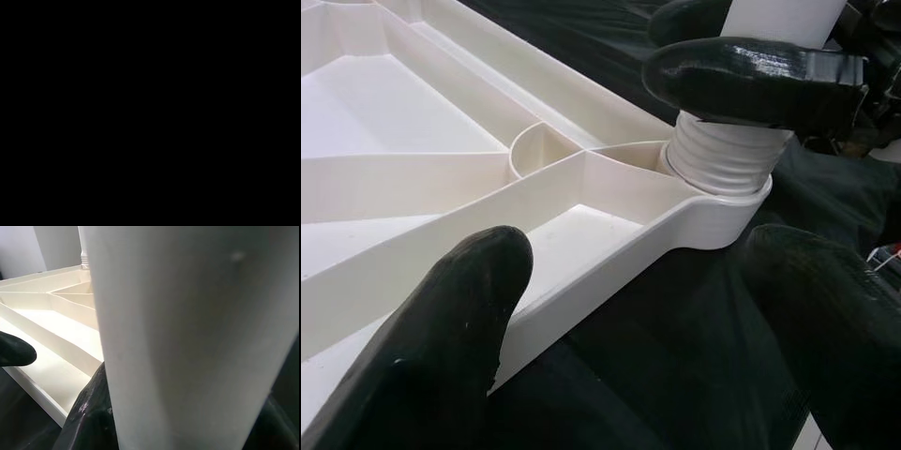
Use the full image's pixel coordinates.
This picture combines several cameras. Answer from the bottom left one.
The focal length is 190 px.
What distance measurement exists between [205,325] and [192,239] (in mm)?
20

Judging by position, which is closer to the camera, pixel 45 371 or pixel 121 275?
pixel 121 275

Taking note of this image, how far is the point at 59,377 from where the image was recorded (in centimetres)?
20.5

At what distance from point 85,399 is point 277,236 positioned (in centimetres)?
6.7

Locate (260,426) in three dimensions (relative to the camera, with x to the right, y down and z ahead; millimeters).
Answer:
(37, 30, 63)

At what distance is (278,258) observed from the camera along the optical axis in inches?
1.59

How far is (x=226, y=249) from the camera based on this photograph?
39 mm

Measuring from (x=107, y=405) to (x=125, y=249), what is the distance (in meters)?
0.047

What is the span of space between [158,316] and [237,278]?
0.020m

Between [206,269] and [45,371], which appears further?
[45,371]

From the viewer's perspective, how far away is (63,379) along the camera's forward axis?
0.203 m

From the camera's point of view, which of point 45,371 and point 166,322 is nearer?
point 166,322

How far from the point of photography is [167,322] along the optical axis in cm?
4.8

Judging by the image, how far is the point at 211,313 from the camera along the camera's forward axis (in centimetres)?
4.5

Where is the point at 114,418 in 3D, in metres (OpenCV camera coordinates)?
(-0.011, 0.026, 0.059)

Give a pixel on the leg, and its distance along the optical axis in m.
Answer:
[186,338], 0.048 m

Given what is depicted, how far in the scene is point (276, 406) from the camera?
0.062 metres

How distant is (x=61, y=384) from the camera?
0.197 meters
